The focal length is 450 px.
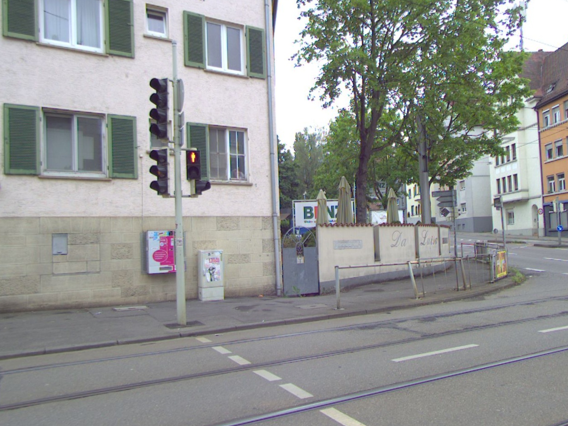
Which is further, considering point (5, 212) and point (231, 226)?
point (231, 226)

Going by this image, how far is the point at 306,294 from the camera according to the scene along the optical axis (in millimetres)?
12215

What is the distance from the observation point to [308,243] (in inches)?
611

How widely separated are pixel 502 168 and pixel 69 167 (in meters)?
52.6

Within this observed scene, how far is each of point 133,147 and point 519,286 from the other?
11.1m

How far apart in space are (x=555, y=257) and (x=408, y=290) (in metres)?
13.9

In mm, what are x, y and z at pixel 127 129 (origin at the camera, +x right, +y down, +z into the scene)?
(-3874, -1982, 11240)

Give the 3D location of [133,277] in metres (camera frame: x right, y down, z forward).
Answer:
(-3.70, 1.53, 11.07)

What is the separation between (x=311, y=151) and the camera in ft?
221

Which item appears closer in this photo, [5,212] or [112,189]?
[5,212]

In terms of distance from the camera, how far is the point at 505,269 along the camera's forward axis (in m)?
17.1

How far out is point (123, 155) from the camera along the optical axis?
11.1m

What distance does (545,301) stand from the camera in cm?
989

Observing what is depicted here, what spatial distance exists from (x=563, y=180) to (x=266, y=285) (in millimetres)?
42352

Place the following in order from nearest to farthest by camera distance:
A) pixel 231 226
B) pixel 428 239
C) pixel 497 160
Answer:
pixel 231 226, pixel 428 239, pixel 497 160

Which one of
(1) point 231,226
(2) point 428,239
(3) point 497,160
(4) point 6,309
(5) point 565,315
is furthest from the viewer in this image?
(3) point 497,160

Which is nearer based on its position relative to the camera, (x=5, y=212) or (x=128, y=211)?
(x=5, y=212)

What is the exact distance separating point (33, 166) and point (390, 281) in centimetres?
1037

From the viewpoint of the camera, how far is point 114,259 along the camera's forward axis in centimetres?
1088

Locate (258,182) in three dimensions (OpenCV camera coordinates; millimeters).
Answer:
(-731, -830, 12969)

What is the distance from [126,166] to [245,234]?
358 centimetres

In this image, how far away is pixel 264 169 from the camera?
515 inches

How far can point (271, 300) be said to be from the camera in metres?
11.3
